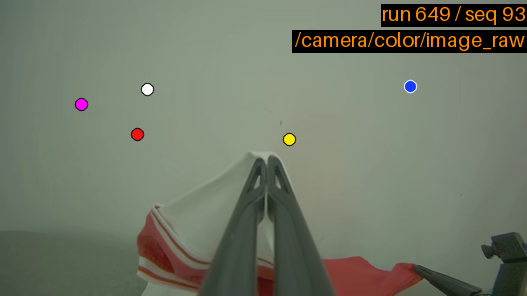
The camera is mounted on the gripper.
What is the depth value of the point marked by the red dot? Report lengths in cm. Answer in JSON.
{"result_cm": 33.4}

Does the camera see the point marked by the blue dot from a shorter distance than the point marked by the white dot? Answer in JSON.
{"result": false}

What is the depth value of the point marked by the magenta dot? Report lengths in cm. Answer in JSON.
{"result_cm": 31.2}

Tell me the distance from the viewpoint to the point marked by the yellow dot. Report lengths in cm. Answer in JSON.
{"result_cm": 37.5}

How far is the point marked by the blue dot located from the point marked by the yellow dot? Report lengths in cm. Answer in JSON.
{"result_cm": 27.0}

